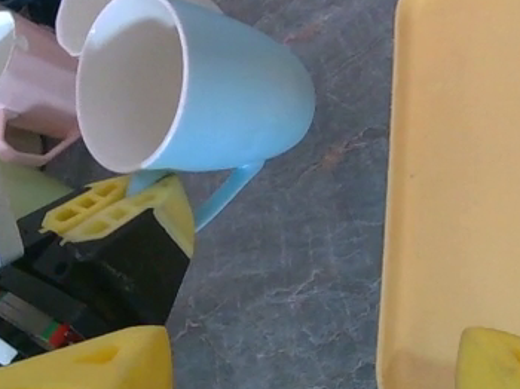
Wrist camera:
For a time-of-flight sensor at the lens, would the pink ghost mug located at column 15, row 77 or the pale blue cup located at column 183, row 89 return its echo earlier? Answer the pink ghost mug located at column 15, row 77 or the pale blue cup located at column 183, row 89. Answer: the pale blue cup
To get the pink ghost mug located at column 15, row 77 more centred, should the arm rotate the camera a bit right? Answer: no
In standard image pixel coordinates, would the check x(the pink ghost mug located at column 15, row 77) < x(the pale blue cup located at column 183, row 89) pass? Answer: yes
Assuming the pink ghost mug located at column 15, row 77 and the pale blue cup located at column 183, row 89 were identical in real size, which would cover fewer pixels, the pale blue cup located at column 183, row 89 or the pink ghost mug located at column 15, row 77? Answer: the pink ghost mug
